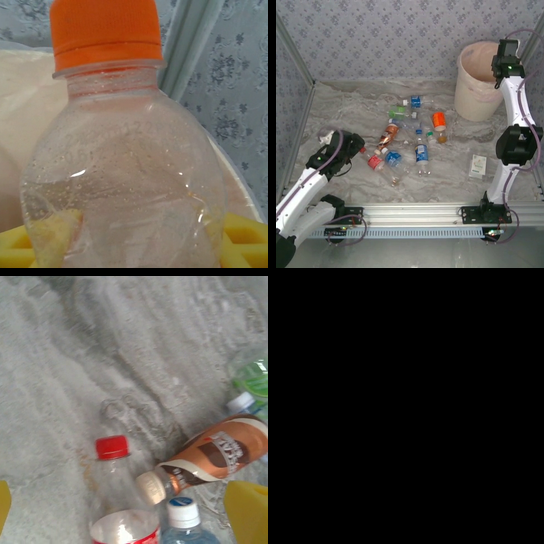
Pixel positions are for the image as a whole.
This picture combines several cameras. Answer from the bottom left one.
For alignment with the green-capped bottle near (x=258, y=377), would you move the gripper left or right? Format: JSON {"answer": "right"}
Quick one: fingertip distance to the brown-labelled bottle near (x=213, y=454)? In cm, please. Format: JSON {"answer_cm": 17.1}
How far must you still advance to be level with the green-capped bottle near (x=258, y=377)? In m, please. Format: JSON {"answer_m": 0.211}
